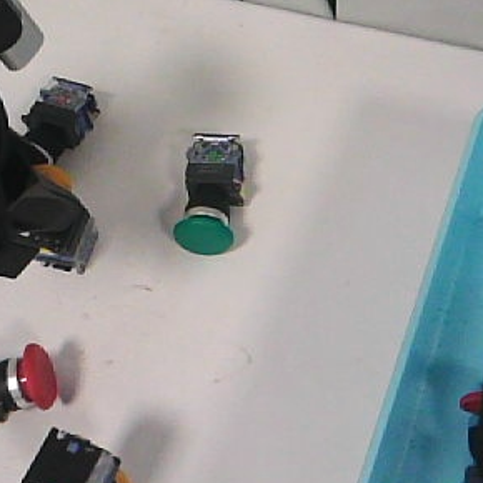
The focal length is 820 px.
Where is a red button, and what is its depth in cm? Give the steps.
Pixel: (39, 387)
Endpoints: (29, 346), (45, 409)
Size in pixels = sqrt((45 - 29)^2 + (409 - 346)^2) = 65 px
Real size ≈ 3.6 cm
Distance from the camera = focal length * real size / size in pixels = 820 * 3.6 / 65 = 45.4 cm
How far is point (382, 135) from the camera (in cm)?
56.4
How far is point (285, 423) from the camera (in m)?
0.467
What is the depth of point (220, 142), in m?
0.544
